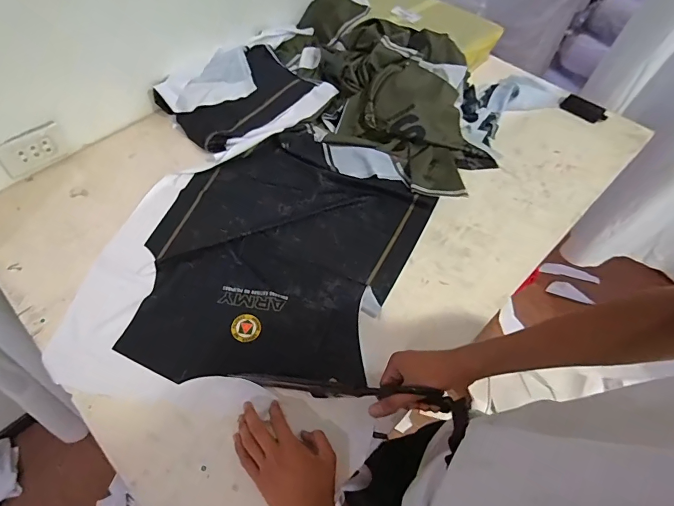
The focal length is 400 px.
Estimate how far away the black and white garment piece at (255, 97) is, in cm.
87.6
